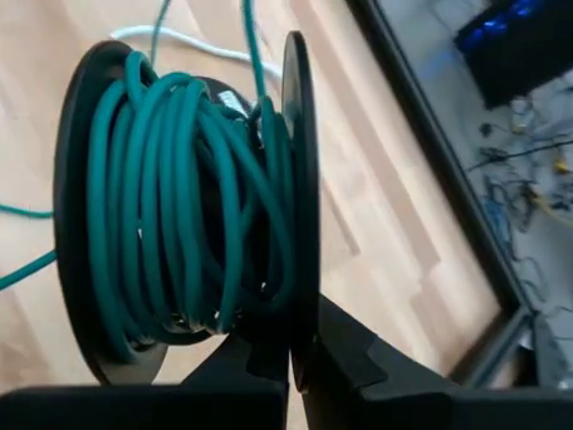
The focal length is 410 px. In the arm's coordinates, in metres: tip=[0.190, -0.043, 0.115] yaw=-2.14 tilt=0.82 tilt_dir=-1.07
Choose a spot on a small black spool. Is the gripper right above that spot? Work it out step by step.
Small black spool: at (98, 69)
Spot straight below the gripper: (161, 333)
Error right in the image ≈ -0.057 m
Error up in the image ≈ 0.043 m
Image right, in the arm's axes = (cos(yaw), sin(yaw)) = (cos(-2.14), sin(-2.14)) = (-0.539, -0.842)
Image up, in the arm's axes = (-sin(yaw), cos(yaw)) = (0.842, -0.539)
Move = error right × image right + error up × image up = -0.057 × (-0.539, -0.842) + 0.043 × (0.842, -0.539) = (0.067, 0.025) m
New position = tip + move = (0.190, -0.043) + (0.067, 0.025) = (0.257, -0.018) m
Distance to move = √(0.067² + 0.025²) = 0.072 m
Lined up (within 0.02 m)? 0.072 ≥ 0.02, so no
